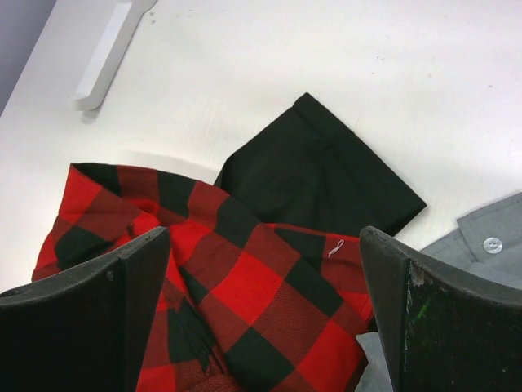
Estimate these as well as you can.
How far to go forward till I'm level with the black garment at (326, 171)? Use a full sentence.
The gripper's remaining advance to be level with the black garment at (326, 171) is 105 mm.
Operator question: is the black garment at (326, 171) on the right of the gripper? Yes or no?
yes
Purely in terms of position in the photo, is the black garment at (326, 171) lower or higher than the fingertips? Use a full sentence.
The black garment at (326, 171) is higher in the photo.
